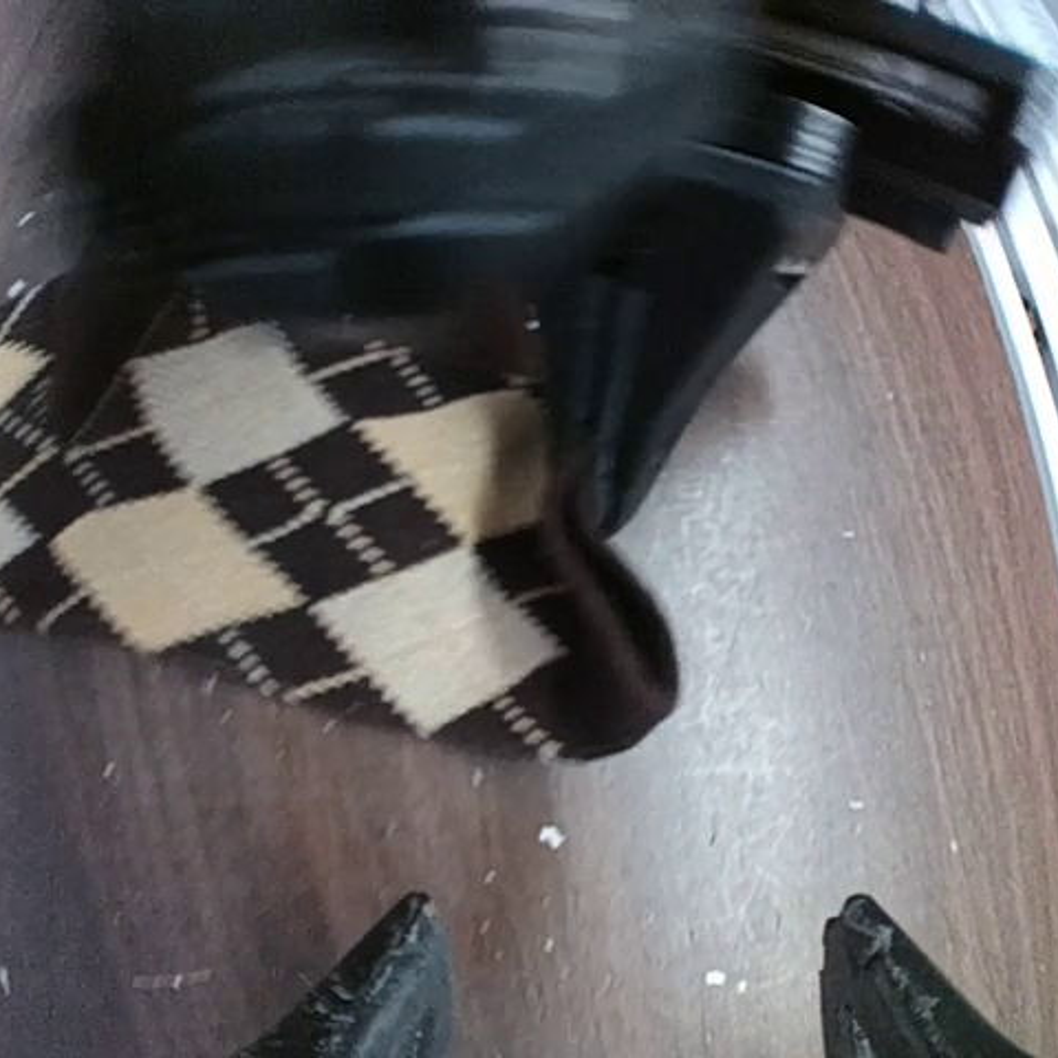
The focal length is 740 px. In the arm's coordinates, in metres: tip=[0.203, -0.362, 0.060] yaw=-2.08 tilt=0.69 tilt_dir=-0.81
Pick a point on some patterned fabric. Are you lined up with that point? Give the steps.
Patterned fabric: at (338, 519)
Spot straight below the gripper: (576, 865)
Offset right in the picture ≈ -0.052 m
Offset up in the picture ≈ 0.070 m
Picture right, in the arm's axes = (cos(yaw), sin(yaw)) = (cos(-2.08), sin(-2.08)) = (-0.487, -0.873)
Picture up, in the arm's axes = (-sin(yaw), cos(yaw)) = (0.873, -0.487)
Move = offset right × picture right + offset up × picture up = -0.052 × (-0.487, -0.873) + 0.070 × (0.873, -0.487) = (0.086, 0.011) m
Goal = tip + move = (0.203, -0.362) + (0.086, 0.011) = (0.289, -0.351) m
Distance to move = √(0.086² + 0.011²) = 0.087 m
Lined up (within 0.02 m)? 0.087 ≥ 0.02, so no
